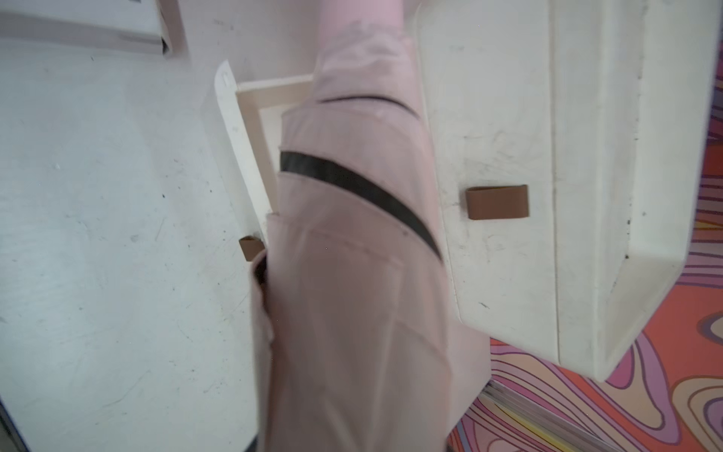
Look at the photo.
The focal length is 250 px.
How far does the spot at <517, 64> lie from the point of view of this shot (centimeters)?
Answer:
14.4
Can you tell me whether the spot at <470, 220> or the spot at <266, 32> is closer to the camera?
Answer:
spot at <470, 220>
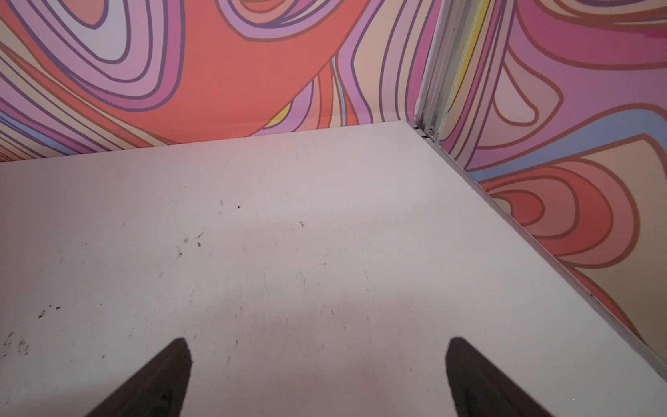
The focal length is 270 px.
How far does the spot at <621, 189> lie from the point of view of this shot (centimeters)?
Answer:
24.1
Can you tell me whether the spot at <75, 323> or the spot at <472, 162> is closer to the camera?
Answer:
spot at <75, 323>
